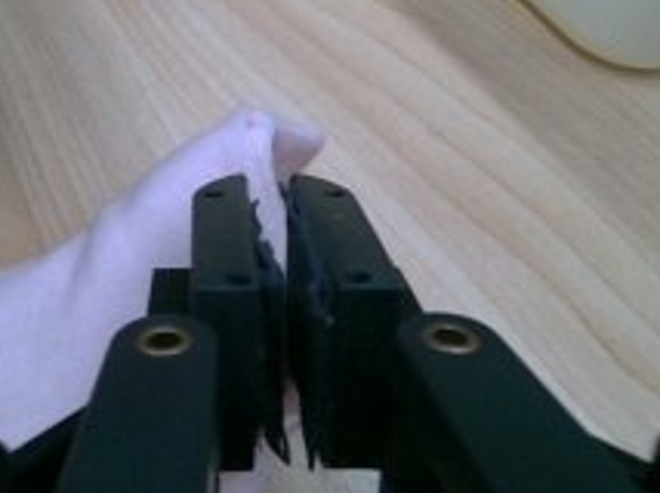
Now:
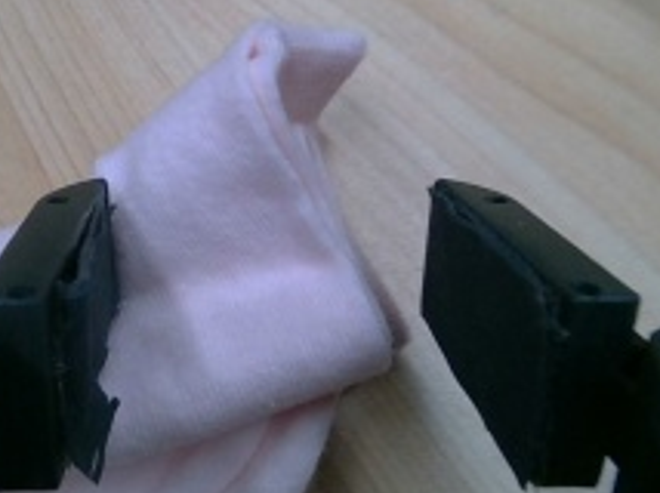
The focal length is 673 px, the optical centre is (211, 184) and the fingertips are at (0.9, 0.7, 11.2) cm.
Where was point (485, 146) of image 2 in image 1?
[414, 245]
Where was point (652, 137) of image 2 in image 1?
[549, 253]
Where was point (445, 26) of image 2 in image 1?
[391, 140]
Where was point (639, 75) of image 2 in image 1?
[543, 201]
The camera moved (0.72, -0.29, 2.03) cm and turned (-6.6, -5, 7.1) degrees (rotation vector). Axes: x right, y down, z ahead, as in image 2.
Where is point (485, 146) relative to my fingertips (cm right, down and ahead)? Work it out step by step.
Match in image 1: (414, 245)
Lens distortion: small
Without the rotation = (414, 245) rotated by (6.6, 5, -7.1) degrees = (481, 138)
Disparity in y = 138 - 146 = -8 px, too small to triangulate
Depth by eye ~ 13.6 cm
Right of the camera = (x - centre x) * depth / focal length = (485 - 211) * 13.6 / 673 = 5.5 cm
Down from the camera = (y - centre y) * depth / focal length = (146 - 184) * 13.6 / 673 = -0.8 cm
From the fingertips = (right, down, depth) - fingertips = (5.5, -0.8, 13.6) - (0.9, 0.7, 11.2) = (4.6, -1.5, 2.4) cm
Between the fingers? no
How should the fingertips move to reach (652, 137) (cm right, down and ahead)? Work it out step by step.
Match in image 1: (549, 253)
Lens distortion: small
Without the rotation = (549, 253) rotated by (6.6, 5, -7.1) degrees = (627, 129)
Disparity in x = 627 - 652 = -25 px
Pixels from centre = 627 - 211 = 416 px
Depth = (focal length * move right - pixels from centre * move ahead) / disparity = (673 * 0.72 - 416 * 2.03) / (-25) = (484.56 - 844.48) / (-25) = -359.92 / (-25) = 14.4 cm
Right of the camera = (x - centre x) * depth / focal length = (652 - 211) * 14.4 / 673 = 9.4 cm
Down from the camera = (y - centre y) * depth / focal length = (137 - 184) * 14.4 / 673 = -1.0 cm
From the fingertips = (right, down, depth) - fingertips = (9.4, -1.0, 14.4) - (0.9, 0.7, 11.2) = (8.5, -1.7, 3.2) cm
Between the fingers? no
